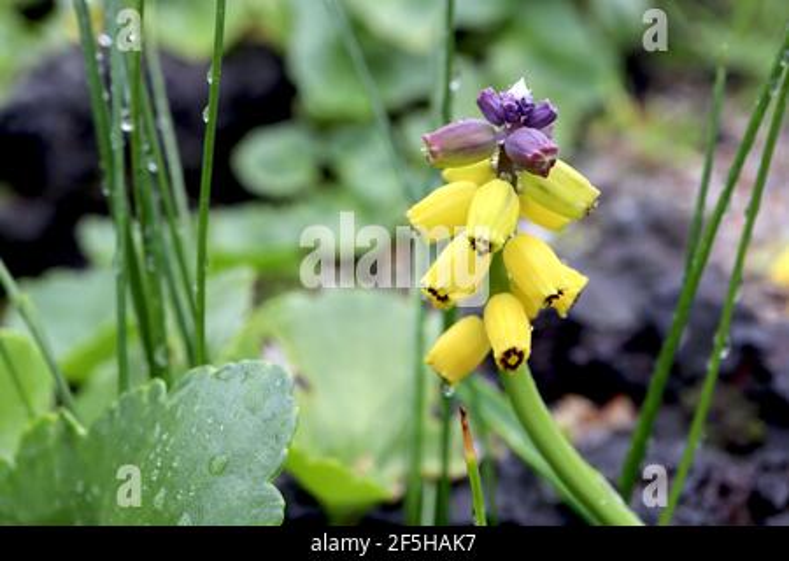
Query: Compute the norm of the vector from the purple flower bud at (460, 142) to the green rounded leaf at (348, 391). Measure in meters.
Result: 0.120m
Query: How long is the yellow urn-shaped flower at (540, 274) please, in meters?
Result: 0.010m
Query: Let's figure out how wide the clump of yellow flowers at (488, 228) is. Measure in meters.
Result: 0.021m
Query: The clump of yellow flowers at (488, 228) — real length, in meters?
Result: 0.035m
